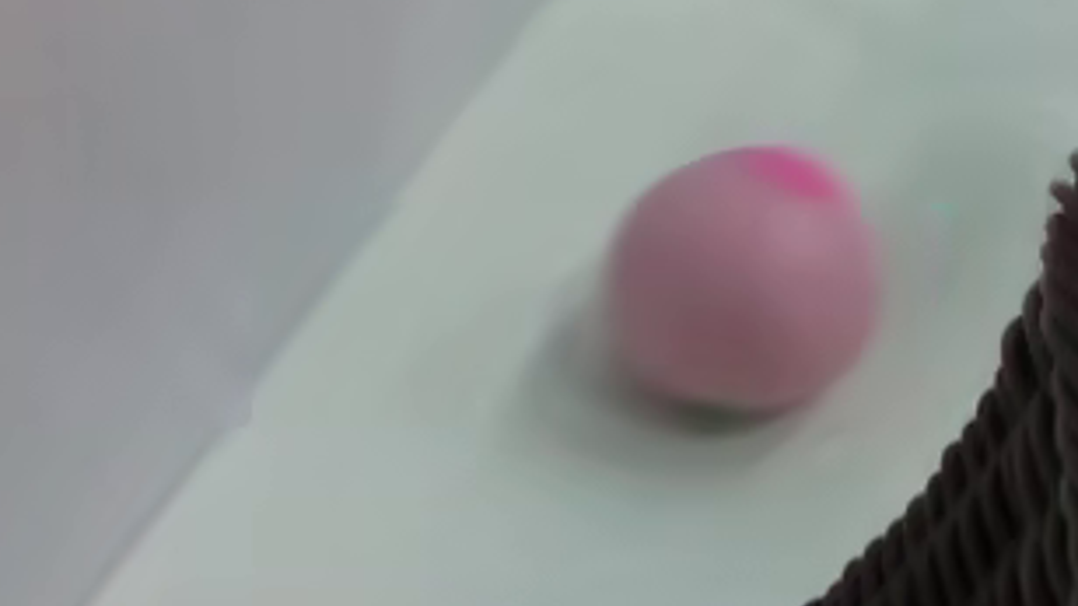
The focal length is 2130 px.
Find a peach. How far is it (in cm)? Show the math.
Pixel: (740, 281)
Edges: (603, 281), (883, 281)
Apparent size = 883 - 603 = 280 px
Real size ≈ 6.6 cm
Distance = focal length * real size / apparent size = 2130 * 6.6 / 280 = 50.2 cm
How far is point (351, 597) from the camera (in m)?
0.460
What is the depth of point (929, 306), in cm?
55.4
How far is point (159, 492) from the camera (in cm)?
46.6
